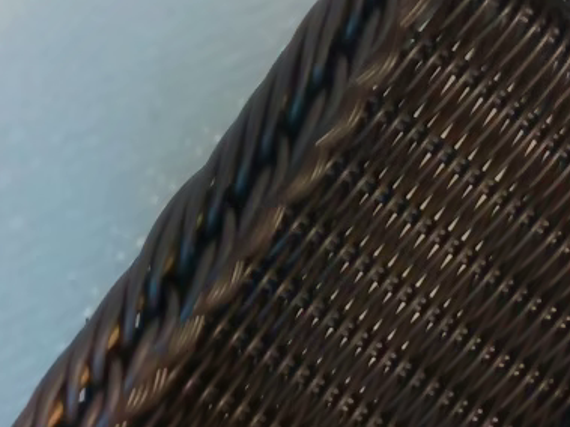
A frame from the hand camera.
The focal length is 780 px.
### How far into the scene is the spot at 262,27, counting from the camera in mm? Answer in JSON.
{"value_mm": 275}

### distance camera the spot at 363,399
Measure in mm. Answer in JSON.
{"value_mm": 290}

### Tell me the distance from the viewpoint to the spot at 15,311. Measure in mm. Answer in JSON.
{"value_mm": 271}

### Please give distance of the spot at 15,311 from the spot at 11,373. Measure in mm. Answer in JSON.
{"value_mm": 22}

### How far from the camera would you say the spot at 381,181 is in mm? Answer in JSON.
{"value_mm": 282}

